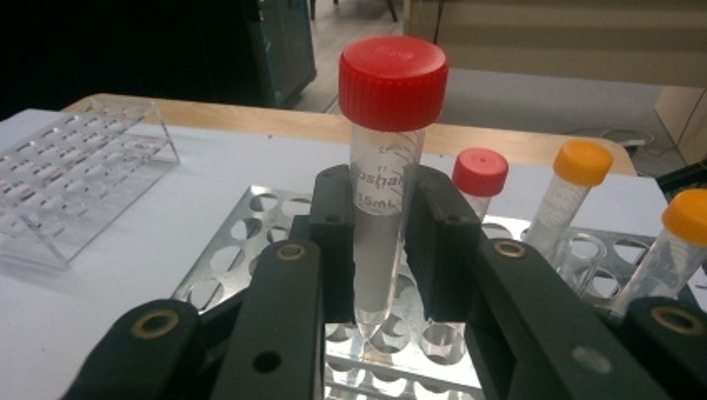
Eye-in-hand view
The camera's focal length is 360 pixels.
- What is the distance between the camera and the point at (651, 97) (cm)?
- 186.0 centimetres
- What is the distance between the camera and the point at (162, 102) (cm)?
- 57.8 centimetres
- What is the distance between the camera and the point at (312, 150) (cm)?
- 40.5 centimetres
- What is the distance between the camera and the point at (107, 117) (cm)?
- 34.4 centimetres
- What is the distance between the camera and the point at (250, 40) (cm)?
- 141.9 centimetres
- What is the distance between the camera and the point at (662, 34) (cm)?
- 113.0 centimetres
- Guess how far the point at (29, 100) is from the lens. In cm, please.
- 114.0 centimetres
